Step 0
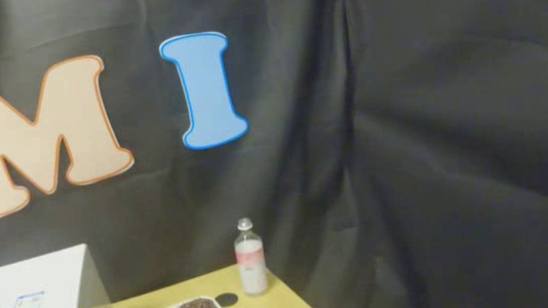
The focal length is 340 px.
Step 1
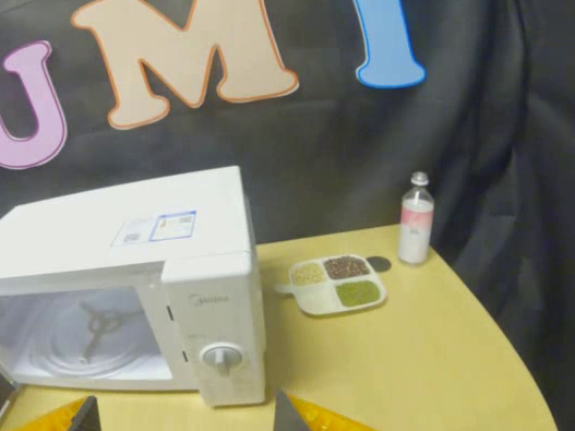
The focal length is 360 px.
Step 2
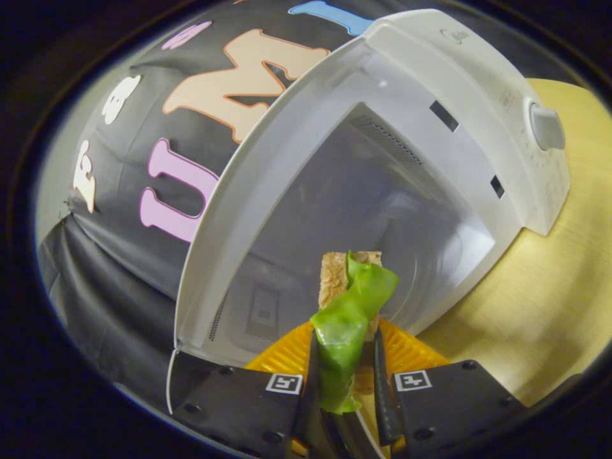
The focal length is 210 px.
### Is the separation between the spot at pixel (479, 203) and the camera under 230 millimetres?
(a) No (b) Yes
(b) Yes

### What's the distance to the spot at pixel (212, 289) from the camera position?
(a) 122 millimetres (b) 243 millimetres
(a) 122 millimetres

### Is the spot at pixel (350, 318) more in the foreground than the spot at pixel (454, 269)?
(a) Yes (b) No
(a) Yes

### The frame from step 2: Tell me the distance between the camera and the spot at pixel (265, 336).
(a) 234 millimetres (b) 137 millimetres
(a) 234 millimetres

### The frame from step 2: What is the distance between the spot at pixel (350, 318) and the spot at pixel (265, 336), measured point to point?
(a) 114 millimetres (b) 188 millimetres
(b) 188 millimetres

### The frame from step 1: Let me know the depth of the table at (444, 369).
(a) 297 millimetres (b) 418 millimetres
(b) 418 millimetres

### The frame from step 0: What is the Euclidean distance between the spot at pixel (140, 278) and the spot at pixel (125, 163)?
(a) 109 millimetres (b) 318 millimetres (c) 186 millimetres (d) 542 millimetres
(b) 318 millimetres

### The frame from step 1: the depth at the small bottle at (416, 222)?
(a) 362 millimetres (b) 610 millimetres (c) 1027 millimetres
(b) 610 millimetres

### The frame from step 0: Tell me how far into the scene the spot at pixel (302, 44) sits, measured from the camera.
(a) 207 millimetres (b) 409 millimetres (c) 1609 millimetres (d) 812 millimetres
(d) 812 millimetres

